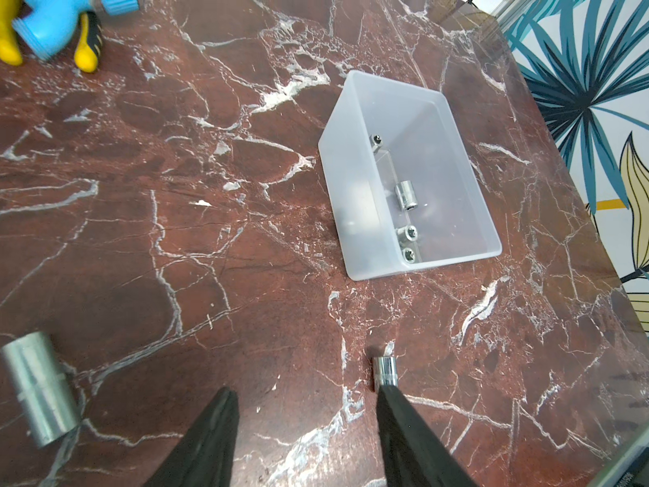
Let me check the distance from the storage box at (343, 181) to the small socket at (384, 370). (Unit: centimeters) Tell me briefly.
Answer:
approx 14.1 cm
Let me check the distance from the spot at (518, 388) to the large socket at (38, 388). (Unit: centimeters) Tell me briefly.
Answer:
approx 38.3 cm
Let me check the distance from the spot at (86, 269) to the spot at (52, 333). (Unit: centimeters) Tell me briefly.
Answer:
approx 3.5 cm
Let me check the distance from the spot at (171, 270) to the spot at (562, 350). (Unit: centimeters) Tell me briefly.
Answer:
approx 43.7 cm
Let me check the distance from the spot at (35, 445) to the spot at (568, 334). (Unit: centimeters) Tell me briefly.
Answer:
approx 51.0 cm
